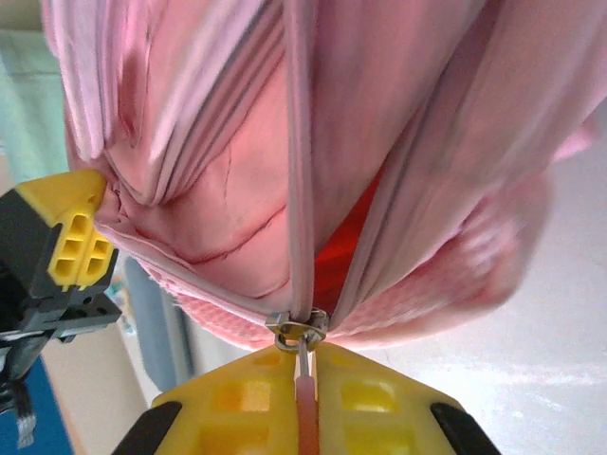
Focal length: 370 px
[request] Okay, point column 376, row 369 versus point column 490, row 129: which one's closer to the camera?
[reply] point column 376, row 369
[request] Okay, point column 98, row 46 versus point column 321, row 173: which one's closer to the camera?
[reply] point column 321, row 173
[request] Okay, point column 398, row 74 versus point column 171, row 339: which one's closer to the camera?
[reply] point column 398, row 74
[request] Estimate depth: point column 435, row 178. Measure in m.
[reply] approximately 0.116 metres
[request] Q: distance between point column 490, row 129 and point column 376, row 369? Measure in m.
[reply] approximately 0.079 metres
